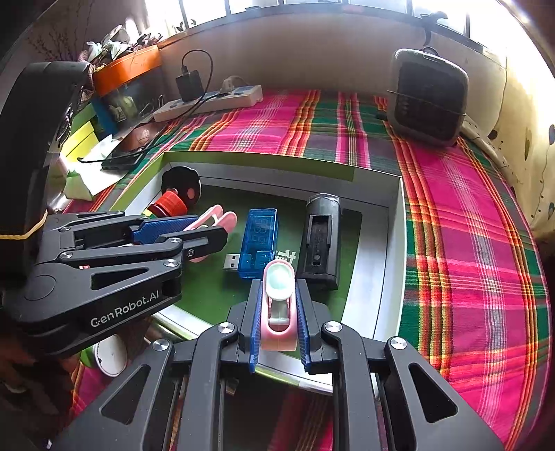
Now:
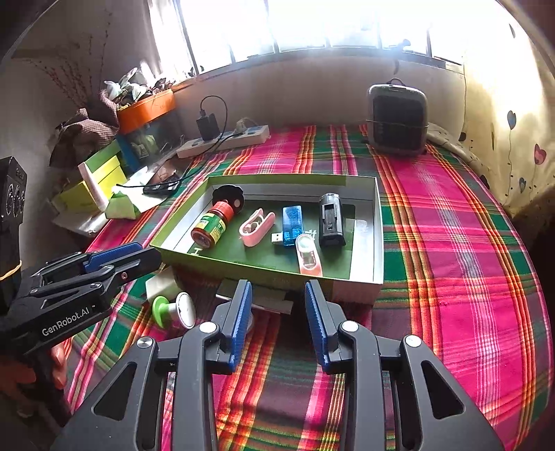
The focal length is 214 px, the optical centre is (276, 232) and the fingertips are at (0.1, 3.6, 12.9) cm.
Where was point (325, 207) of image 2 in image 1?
[315, 219]
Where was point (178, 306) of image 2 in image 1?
[97, 353]
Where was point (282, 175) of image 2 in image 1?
[262, 155]
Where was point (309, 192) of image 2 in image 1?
[297, 184]
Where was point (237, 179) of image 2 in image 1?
[202, 156]
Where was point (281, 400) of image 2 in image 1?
out of view
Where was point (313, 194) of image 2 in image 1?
[302, 187]
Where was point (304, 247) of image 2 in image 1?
[277, 287]
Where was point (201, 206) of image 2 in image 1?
[152, 192]
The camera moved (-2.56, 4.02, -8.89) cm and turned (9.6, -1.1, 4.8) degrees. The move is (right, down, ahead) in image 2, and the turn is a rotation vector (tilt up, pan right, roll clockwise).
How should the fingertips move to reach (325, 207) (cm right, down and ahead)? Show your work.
In image 1: (315, 219)
Lens distortion: small
Corrected for the turn = (315, 219) rotated by (-9.6, 1.1, -4.8) degrees = (320, 252)
Parallax in y = 252 - 207 = 45 px
Pixels from centre = 252 - 232 = 20 px
Depth = (focal length · move down - pixels from centre · move ahead) / parallax = (214 · 4.02 - 20 · (-8.89)) / 45 = (860.28 - (-177.8)) / 45 = 1038.08 / 45 = 23.1 cm
Right of the camera ≈ 5.5 cm
Down from the camera ≈ -2.8 cm
From the fingertips = (right, down, depth) - fingertips = (5.5, -2.8, 23.1) - (0.1, 3.6, 12.9) = (5.4, -6.4, 10.2) cm
If I closed now, would that point be between the fingertips? no
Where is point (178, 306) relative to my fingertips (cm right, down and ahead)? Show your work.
In image 1: (97, 353)
Lens distortion: too large to triangulate
Estimated depth ≈ 16.1 cm
Right of the camera ≈ -8.3 cm
Down from the camera ≈ 6.2 cm
From the fingertips = (right, down, depth) - fingertips = (-8.3, 6.2, 16.1) - (0.1, 3.6, 12.9) = (-8.4, 2.6, 3.2) cm
If I closed now, would that point be between the fingertips? no
